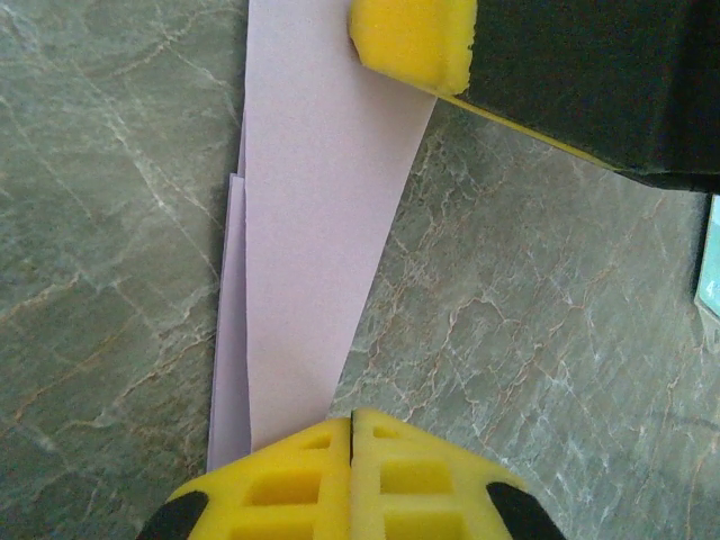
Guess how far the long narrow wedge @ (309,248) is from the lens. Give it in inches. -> approximately 3.8 in
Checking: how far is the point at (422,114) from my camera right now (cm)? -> approximately 11.5 cm
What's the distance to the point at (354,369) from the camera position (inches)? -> approximately 4.1 in
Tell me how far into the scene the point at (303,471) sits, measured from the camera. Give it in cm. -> approximately 7.1 cm
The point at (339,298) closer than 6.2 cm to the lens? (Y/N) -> N
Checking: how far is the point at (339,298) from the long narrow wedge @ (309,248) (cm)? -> approximately 1.4 cm
